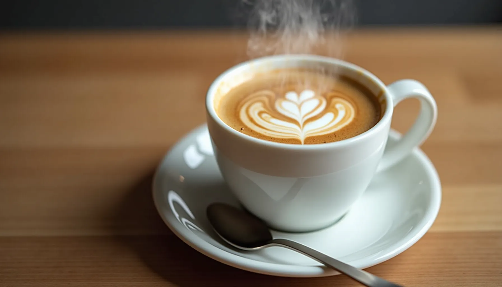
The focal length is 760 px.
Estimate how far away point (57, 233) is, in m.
0.41
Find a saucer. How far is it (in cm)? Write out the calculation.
Pixel: (341, 241)
Opposite edges: (154, 201), (432, 221)
Apparent span = sqrt((432 - 154)**2 + (221 - 201)**2) = 279 px
Physical span ~ 14.6 cm
Depth = focal length * physical span / apparent span = 760 * 14.6 / 279 = 39.8 cm
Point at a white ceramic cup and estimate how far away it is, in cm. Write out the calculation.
Pixel: (310, 167)
Opposite edges: (222, 173), (434, 119)
Apparent span = sqrt((434 - 222)**2 + (173 - 119)**2) = 219 px
Physical span ~ 11.0 cm
Depth = focal length * physical span / apparent span = 760 * 11.0 / 219 = 38.2 cm
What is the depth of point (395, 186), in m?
0.43
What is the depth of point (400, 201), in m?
0.41
